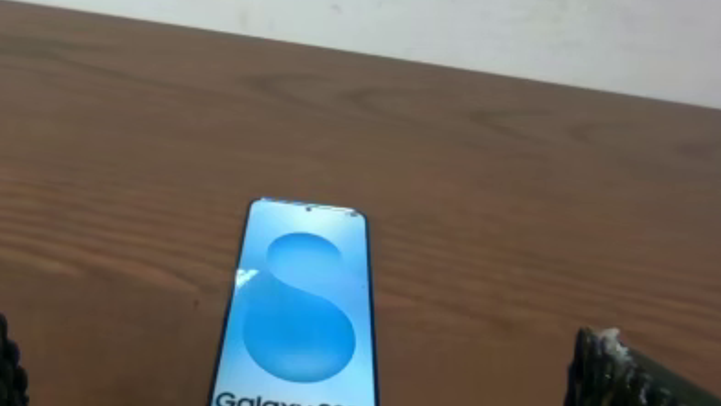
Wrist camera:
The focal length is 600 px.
Input: How far up or down in the gripper frame must the TCP shift to be aligned with the phone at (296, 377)?
Output: Down 0.136 m.
Input: Is the phone beyond where the jaws end up after a 0.3 m advance along their pointing direction? Return a boolean.
Output: False
